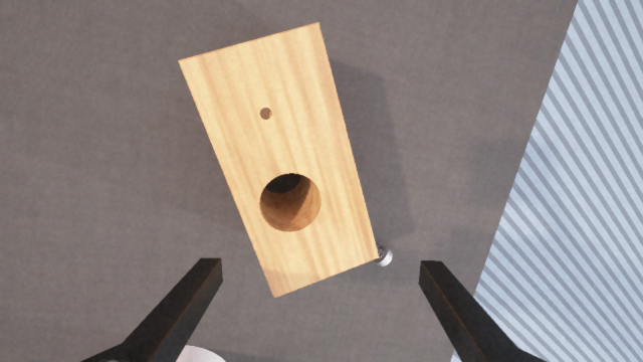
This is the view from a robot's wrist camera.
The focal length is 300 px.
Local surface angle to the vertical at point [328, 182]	90°
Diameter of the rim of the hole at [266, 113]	0.4 centimetres
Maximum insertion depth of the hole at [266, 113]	0.4 centimetres
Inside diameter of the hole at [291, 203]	2.3 centimetres
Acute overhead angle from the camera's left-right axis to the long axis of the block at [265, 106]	74°
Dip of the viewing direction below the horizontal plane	71°
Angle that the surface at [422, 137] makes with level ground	0°
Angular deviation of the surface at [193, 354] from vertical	0°
